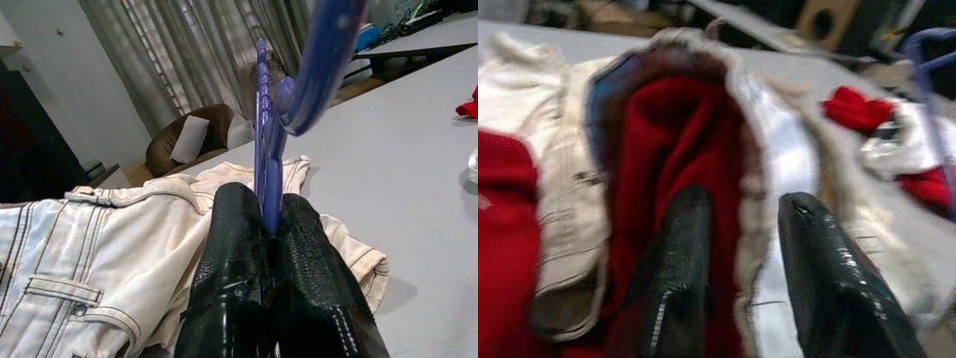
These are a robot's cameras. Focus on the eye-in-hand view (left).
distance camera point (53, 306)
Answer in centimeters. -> Around 23.2 cm.
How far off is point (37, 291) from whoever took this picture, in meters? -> Roughly 0.234 m from the viewpoint.
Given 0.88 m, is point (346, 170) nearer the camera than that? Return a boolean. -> True
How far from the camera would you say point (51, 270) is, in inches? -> I'd say 9.5 in.
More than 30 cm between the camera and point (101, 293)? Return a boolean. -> False
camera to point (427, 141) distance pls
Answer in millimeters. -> Roughly 386 mm.
